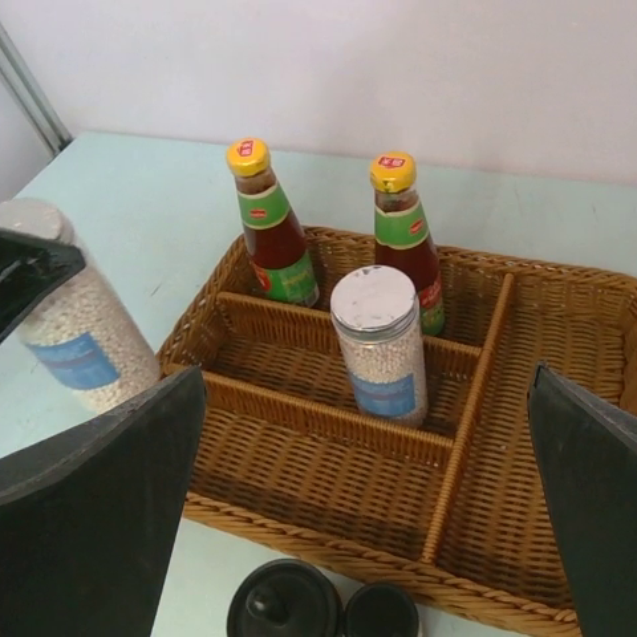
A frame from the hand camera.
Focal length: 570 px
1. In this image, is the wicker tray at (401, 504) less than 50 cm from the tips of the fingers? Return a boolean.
true
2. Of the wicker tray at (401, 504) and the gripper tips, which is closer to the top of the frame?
the gripper tips
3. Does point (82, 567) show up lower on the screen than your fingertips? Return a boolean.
true
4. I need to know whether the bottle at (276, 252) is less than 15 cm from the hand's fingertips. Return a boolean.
false
